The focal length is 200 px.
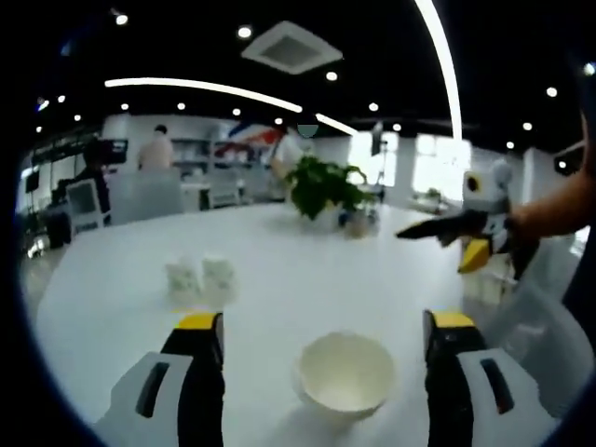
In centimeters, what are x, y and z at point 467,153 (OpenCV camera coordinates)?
(398.3, -200.8, 384.5)

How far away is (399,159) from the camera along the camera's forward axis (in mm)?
5146

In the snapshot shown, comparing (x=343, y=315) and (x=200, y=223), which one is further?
(x=200, y=223)

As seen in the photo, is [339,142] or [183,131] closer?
[183,131]

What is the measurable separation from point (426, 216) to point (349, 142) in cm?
531.0

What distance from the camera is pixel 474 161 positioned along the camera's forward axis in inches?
148.56

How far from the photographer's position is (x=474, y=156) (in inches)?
147.31

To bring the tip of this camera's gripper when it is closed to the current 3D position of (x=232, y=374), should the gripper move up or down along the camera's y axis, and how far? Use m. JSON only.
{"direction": "down", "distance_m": 0.124}

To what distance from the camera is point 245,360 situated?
7.83 inches

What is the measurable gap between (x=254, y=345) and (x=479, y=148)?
595.7cm

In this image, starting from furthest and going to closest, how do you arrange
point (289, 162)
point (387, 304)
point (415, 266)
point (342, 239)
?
point (289, 162) → point (342, 239) → point (415, 266) → point (387, 304)

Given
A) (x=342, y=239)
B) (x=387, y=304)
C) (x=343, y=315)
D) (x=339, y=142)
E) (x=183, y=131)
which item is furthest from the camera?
(x=339, y=142)

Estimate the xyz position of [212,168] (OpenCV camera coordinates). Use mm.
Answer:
(-2768, -1606, 4530)

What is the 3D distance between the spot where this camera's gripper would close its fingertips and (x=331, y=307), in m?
0.231

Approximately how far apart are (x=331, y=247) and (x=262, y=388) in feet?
1.640

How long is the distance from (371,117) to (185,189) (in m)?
4.578

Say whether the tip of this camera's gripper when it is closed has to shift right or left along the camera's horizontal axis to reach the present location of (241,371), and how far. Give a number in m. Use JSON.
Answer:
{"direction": "left", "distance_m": 0.090}

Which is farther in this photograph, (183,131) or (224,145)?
(224,145)

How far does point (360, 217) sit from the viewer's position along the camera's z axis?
0.737m

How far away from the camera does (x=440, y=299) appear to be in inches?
14.02

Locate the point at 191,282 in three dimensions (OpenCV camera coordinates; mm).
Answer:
(-205, 87, 265)

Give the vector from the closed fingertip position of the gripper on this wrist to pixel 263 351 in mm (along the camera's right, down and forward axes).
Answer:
(-71, 114, 97)

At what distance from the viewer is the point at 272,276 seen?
1.394 ft

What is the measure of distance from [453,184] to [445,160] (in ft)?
2.248

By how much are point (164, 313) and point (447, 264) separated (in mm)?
757

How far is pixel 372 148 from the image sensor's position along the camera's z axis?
210.6cm

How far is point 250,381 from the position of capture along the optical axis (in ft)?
0.559
